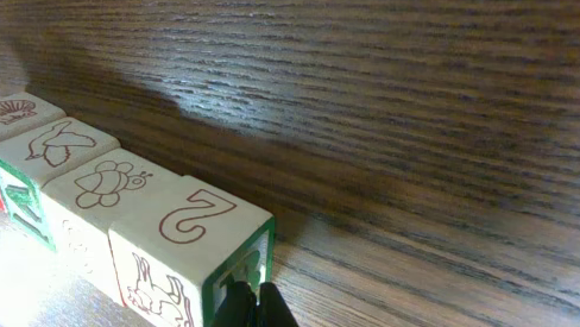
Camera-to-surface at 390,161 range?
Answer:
About 3.1 inches
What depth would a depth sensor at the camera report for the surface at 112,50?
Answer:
About 4.2 inches
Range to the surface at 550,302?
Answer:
About 3.0 inches
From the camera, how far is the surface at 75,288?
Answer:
About 8.4 inches
